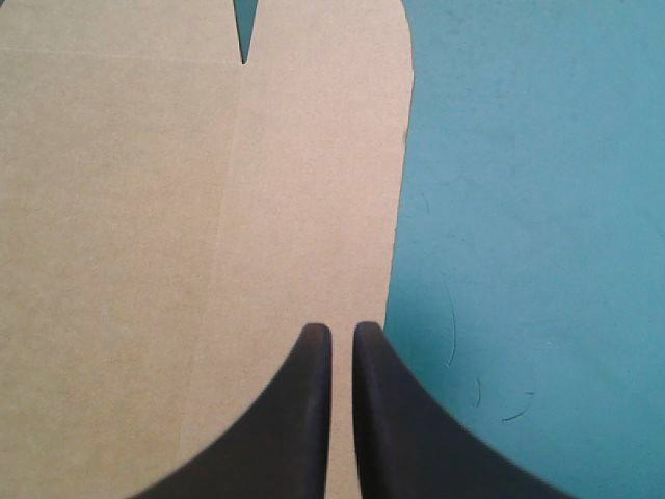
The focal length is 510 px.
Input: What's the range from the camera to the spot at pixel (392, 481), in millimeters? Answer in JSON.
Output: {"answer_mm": 62}
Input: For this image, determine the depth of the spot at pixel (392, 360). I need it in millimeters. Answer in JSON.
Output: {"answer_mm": 99}
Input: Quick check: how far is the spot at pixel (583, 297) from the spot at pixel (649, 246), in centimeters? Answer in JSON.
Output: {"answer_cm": 4.2}
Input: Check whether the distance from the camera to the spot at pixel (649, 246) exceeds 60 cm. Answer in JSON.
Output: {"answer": false}
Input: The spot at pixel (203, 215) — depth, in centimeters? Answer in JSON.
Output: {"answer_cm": 29.6}
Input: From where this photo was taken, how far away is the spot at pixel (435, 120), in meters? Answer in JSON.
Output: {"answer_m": 0.288}
